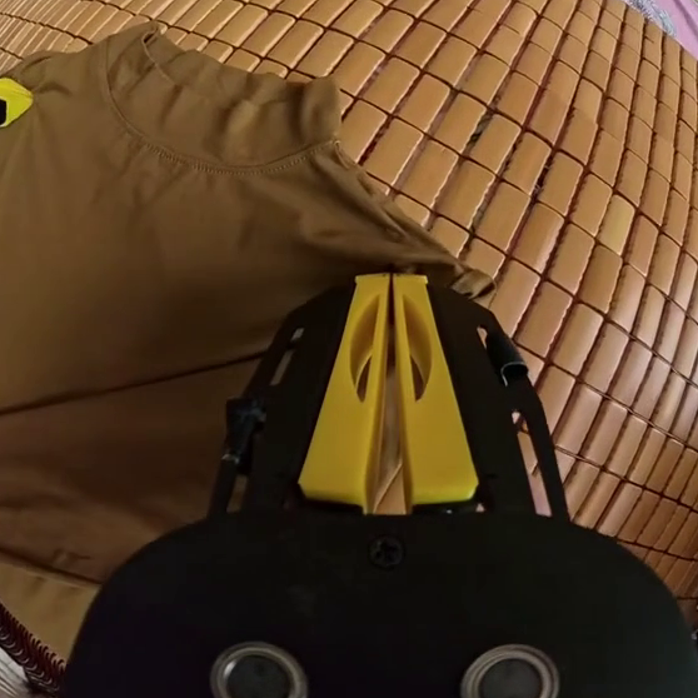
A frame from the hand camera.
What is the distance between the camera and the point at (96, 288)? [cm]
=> 16.3 centimeters or so.
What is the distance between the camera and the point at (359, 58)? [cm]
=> 14.9 centimeters or so.
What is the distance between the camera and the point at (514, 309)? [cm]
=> 15.6 centimeters or so.
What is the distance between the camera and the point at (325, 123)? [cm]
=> 15.2 centimeters or so.
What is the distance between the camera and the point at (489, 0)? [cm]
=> 14.2 centimeters or so.
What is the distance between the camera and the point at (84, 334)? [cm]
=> 16.4 centimeters or so.
